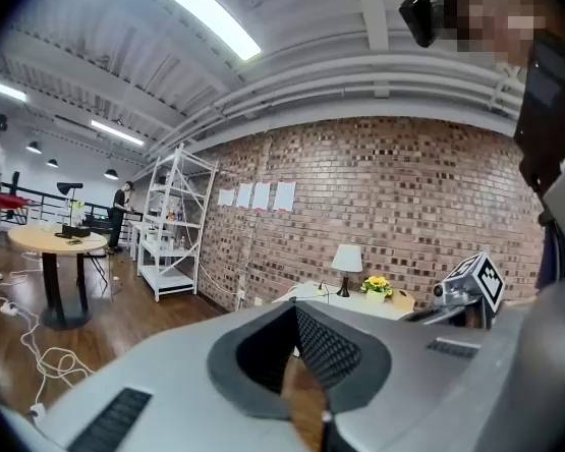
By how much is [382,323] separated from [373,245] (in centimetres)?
117.2

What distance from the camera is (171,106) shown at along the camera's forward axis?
1.944 m

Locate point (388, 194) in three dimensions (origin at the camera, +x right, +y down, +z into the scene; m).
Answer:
(0.821, -0.243, 1.036)

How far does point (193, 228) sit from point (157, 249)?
2.222ft

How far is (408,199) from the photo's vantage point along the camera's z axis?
3.135 feet

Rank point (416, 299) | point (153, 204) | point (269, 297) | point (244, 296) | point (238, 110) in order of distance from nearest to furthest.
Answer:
point (416, 299) < point (269, 297) < point (244, 296) < point (238, 110) < point (153, 204)

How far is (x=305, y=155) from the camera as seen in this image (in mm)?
1431

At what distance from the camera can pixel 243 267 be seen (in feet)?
5.226

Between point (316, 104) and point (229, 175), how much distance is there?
138.0cm

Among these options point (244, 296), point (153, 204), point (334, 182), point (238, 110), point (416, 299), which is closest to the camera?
point (416, 299)

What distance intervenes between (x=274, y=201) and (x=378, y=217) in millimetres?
958

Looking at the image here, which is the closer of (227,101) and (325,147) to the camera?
(325,147)

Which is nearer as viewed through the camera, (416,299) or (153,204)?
(416,299)

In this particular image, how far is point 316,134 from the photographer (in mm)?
1410

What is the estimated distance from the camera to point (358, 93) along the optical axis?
4.031ft

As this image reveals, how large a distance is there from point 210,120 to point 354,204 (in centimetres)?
223.8

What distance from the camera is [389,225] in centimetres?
100.9

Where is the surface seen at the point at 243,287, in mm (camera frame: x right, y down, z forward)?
(-416, 658, 1560)

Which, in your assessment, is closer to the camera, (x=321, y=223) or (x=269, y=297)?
(x=321, y=223)

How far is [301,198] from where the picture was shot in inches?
54.63

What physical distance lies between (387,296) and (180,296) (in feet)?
7.564

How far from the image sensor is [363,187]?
3.728 ft

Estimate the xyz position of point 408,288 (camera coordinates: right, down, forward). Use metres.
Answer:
(0.912, 0.461, 0.873)
